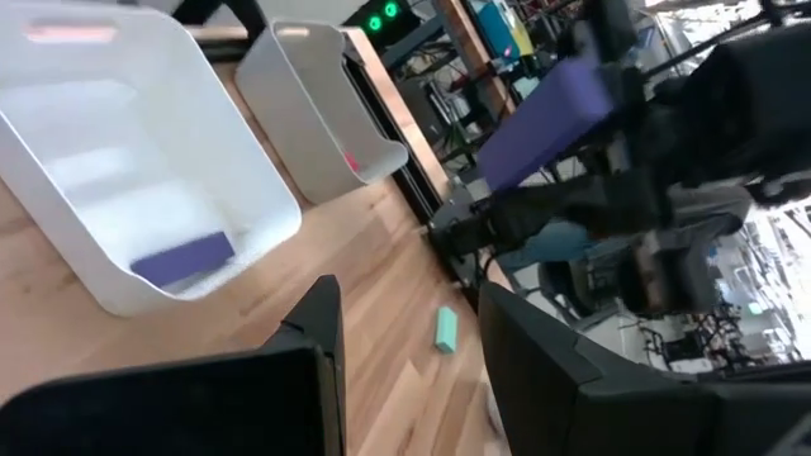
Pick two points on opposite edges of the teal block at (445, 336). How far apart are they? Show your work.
Actual span ≈ 6.6 cm
Edge pixels: (444, 352), (448, 308)
Span in pixels = √((448 - 444)² + (352 - 308)²) = 44 px
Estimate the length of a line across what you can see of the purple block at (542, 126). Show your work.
Actual span ≈ 3.2 cm
Edge pixels: (522, 101), (562, 151)
Span in pixels = √((562 - 522)² + (151 - 101)²) = 64 px
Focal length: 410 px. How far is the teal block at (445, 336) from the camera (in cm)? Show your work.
Distance from the camera = focal length · actual span / span in pixels = 410 · 6.6 / 44 = 61.5 cm
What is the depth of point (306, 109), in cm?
42.0
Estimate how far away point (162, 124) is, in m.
0.350
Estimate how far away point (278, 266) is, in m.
0.410
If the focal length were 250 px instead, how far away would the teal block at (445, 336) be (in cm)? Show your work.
Distance from the camera = focal length · actual span / span in pixels = 250 · 6.6 / 44 = 37.5 cm
